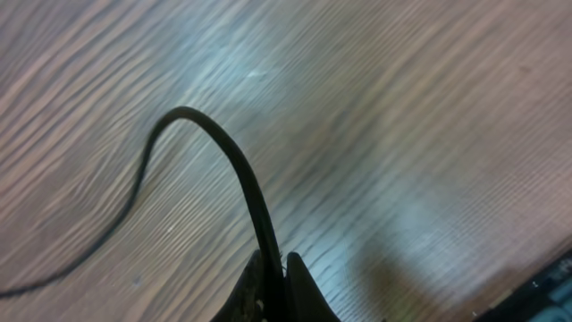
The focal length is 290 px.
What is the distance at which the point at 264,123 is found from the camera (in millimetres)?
200

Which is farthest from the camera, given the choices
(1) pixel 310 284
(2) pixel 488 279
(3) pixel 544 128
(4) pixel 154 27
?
(2) pixel 488 279

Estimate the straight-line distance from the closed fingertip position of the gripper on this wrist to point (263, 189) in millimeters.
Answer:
115

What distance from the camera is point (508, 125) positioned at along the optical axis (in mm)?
205

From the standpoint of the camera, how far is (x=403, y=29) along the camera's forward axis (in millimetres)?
191

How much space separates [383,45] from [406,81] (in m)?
0.03

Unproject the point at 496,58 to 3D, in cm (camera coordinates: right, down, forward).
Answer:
(14.6, -6.9, 19.6)

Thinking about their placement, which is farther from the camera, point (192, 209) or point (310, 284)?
point (192, 209)

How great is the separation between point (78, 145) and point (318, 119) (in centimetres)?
16.7

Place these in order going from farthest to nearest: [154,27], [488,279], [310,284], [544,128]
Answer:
[488,279] > [544,128] > [154,27] > [310,284]

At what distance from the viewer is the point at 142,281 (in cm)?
22.0

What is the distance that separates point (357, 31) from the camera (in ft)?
0.62

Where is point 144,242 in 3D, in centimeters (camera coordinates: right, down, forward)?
(-10.3, 6.2, 21.4)

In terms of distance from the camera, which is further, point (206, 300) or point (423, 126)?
point (206, 300)

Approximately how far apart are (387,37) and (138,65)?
0.544 ft

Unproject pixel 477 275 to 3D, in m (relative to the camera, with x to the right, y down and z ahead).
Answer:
(0.153, 0.091, 0.227)

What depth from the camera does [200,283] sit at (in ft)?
0.73

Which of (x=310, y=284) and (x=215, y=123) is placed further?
(x=215, y=123)

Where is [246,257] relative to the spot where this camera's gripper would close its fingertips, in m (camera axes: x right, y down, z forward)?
(-0.028, 0.039, 0.124)

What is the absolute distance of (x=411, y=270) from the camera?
22.4cm

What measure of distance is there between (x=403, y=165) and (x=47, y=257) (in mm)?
271

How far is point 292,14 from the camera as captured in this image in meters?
0.19

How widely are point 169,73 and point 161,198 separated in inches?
3.43

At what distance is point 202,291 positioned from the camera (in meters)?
0.22

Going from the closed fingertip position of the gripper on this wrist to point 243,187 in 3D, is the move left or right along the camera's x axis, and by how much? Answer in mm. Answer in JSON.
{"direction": "left", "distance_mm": 29}

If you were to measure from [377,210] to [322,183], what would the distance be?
4.7cm

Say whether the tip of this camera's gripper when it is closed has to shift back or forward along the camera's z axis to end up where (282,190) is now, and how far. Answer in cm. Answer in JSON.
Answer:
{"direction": "forward", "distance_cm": 11.5}
